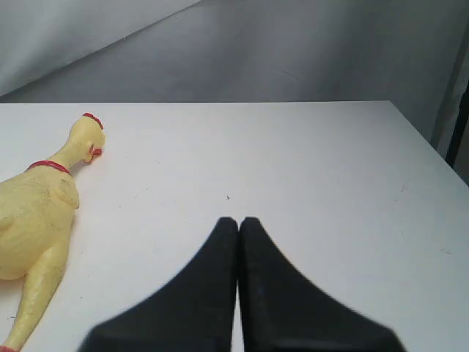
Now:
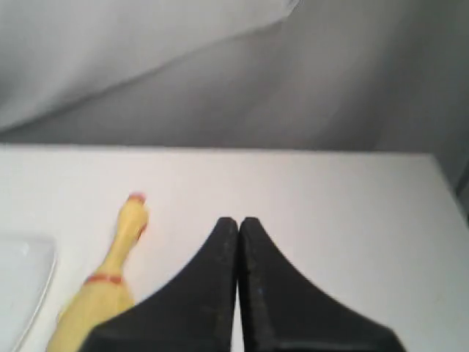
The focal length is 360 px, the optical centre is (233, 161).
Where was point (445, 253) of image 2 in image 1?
[403, 161]
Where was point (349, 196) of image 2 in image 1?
[306, 132]
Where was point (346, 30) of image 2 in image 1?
[290, 13]
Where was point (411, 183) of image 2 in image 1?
[363, 122]
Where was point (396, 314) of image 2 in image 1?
[361, 203]
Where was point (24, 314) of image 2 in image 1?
out of view
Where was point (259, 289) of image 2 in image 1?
on the gripper
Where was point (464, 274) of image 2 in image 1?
[424, 174]
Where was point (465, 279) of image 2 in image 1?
[426, 176]
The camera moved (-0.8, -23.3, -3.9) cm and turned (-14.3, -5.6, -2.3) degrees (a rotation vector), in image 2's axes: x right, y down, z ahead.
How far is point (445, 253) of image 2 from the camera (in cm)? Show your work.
Same point in image 1: (403, 161)
Lens distortion: small
Corrected for the turn = (403, 161) rotated by (14.3, 5.6, 2.3) degrees = (456, 75)
Shift in y = 75 - 253 = -178 px
Pixels from centre = 75 - 161 = -86 px
Depth = (focal length * move down - pixels from centre * move ahead) / shift = (360 * (-23.3) - (-86) * (-3.9)) / (-178) = (-8388 - 335.4) / (-178) = -8723.4 / (-178) = 49.0 cm
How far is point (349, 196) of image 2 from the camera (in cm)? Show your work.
Same point in image 1: (306, 132)
Lens distortion: small
Corrected for the turn = (306, 132) rotated by (14.3, 5.6, 2.3) degrees = (352, 40)
Shift in y = 40 - 196 = -156 px
Pixels from centre = 40 - 161 = -121 px
Depth = (focal length * move down - pixels from centre * move ahead) / shift = (360 * (-23.3) - (-121) * (-3.9)) / (-156) = (-8388 - 471.9) / (-156) = -8859.9 / (-156) = 56.8 cm
